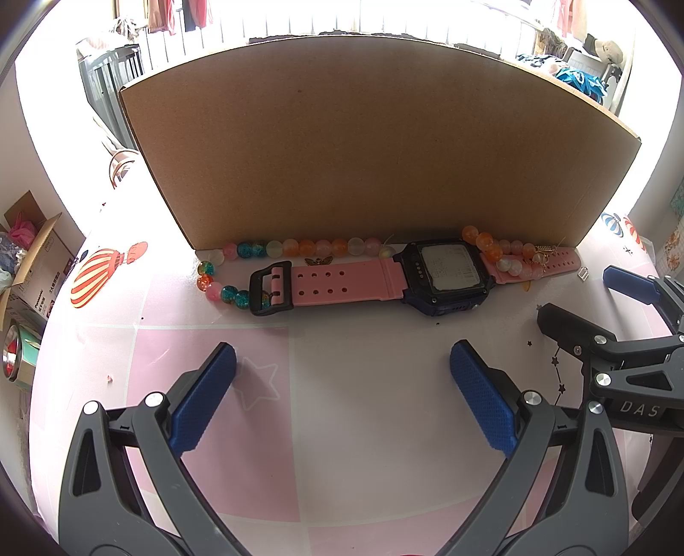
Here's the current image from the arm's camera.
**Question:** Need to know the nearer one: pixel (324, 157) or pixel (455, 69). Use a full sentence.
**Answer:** In this photo, of pixel (324, 157) and pixel (455, 69), the one closer to the camera is pixel (455, 69).

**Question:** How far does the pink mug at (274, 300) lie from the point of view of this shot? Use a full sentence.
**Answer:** I don't see any pink mug in this image.

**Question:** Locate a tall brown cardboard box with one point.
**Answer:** (376, 146)

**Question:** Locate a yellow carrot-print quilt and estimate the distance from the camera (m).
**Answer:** This image doesn't seem to have a yellow carrot-print quilt in it.

